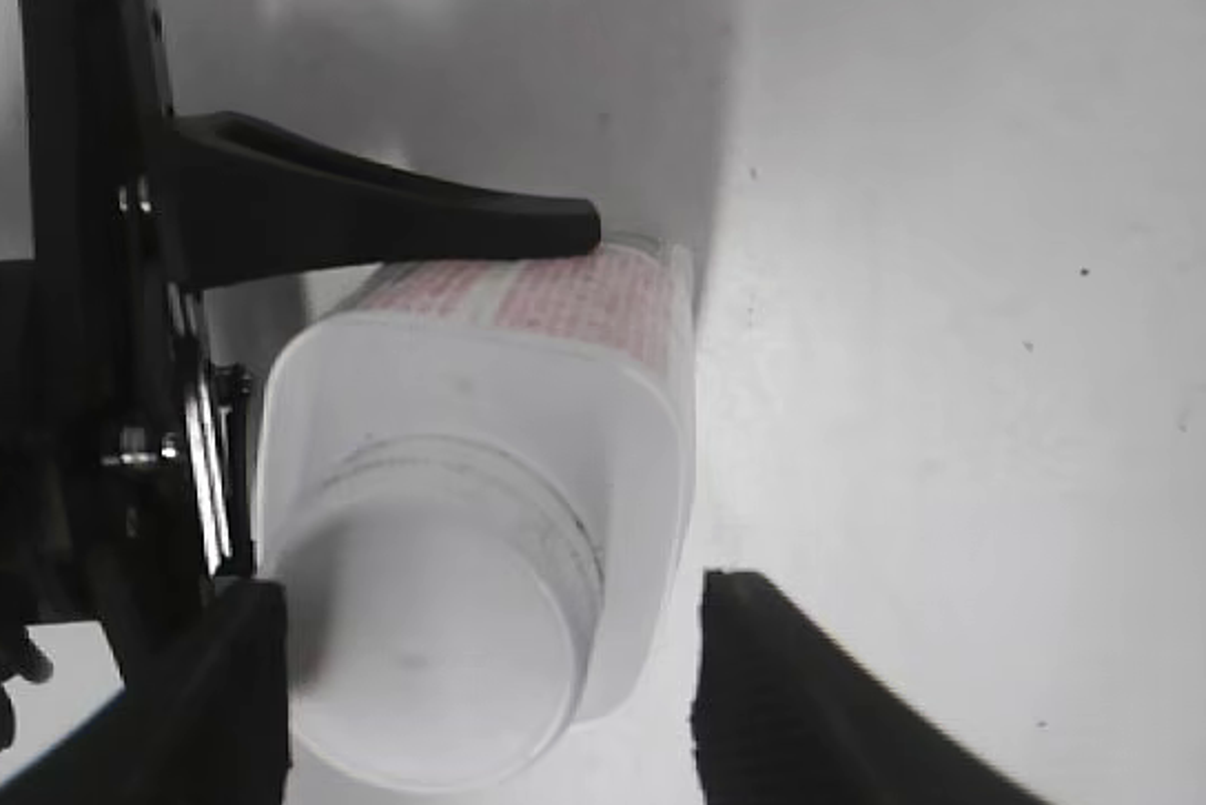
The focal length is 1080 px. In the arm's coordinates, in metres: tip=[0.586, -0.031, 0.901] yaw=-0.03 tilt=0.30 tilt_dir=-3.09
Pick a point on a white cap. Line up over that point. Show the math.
White cap: at (437, 568)
Spot straight below the gripper: (493, 655)
Gap right in the picture ≈ -0.003 m
Gap up in the picture ≈ 0.015 m
Picture right, in the arm's axes = (cos(yaw), sin(yaw)) = (cos(-0.03), sin(-0.03)) = (1.000, -0.030)
Picture up, in the arm's axes = (-sin(yaw), cos(yaw)) = (0.030, 1.000)
Move = gap right × picture right + gap up × picture up = -0.003 × (1.000, -0.030) + 0.015 × (0.030, 1.000) = (-0.003, 0.015) m
Goal = tip + move = (0.586, -0.031) + (-0.003, 0.015) = (0.583, -0.016) m
Distance to move = √((-0.003)² + 0.015²) = 0.015 m
Lined up already (within 0.02 m)? 0.015 < 0.02, so yes
